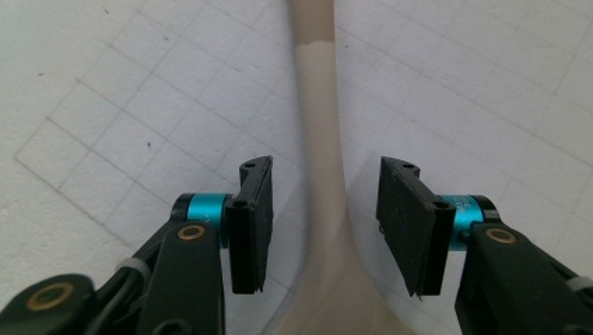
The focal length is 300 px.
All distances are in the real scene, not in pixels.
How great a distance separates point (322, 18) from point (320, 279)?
0.103 meters

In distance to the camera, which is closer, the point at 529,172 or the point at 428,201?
the point at 428,201

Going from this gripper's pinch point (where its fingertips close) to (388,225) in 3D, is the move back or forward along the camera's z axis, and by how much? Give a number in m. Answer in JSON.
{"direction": "back", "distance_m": 0.024}

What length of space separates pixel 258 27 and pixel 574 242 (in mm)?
145

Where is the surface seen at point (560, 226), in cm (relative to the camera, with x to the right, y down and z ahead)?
(9.5, 2.2, 10.7)

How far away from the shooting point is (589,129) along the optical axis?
0.115 metres

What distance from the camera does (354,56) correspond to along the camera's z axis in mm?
124

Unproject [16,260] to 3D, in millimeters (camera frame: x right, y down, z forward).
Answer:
(-102, 34, 110)

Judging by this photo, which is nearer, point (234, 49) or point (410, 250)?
point (410, 250)

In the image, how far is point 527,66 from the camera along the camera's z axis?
0.121m

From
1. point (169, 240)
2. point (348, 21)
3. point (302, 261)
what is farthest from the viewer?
point (348, 21)

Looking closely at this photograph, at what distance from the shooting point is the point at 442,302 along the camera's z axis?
0.338ft

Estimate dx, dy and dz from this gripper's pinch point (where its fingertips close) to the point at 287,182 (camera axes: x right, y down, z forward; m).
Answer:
(-0.014, -0.001, 0.001)

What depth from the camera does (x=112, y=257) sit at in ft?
0.357

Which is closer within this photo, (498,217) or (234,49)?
(498,217)

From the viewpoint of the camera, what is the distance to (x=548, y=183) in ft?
0.363

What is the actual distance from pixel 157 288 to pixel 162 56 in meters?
0.105

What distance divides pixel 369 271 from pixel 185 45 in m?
0.116

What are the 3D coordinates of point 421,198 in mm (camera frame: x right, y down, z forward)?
(29, 8, 69)

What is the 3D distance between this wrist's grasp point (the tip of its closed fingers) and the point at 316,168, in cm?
0.7

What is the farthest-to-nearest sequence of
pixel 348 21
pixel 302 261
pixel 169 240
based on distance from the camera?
pixel 348 21
pixel 302 261
pixel 169 240

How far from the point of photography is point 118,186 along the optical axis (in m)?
0.115

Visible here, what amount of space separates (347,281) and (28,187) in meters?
0.124

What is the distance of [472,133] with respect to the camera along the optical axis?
0.379 feet

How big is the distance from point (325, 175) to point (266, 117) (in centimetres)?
3.2

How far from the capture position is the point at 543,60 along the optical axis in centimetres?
12.1

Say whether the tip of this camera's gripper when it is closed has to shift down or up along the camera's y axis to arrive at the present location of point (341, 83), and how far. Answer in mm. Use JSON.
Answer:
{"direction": "up", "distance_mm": 40}
